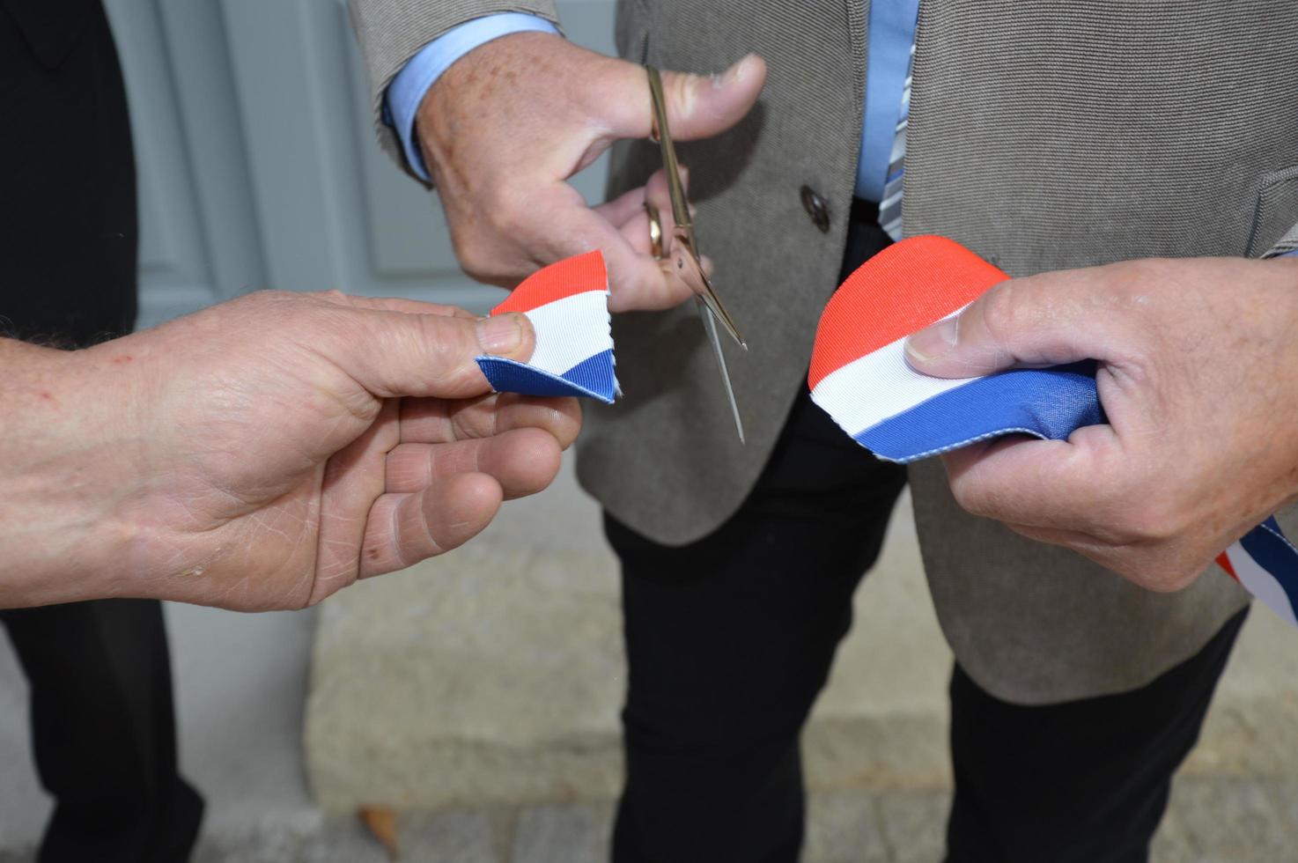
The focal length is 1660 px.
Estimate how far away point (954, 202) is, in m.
0.68
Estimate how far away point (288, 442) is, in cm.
67.0
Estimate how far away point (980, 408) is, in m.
0.62
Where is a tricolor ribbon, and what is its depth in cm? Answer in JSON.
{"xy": [561, 334], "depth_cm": 68.1}
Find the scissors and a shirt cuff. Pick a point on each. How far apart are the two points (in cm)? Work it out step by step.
Scissors: at (687, 246), depth ≈ 70.4 cm
Shirt cuff: at (438, 63), depth ≈ 74.1 cm
Difference in the image plane ≈ 13.9 cm
Depth difference = 74.1 - 70.4 = 3.7 cm
Total distance = √(difference in the image plane² + depth difference²) = √(13.9² + 3.7²) = 14.4 cm
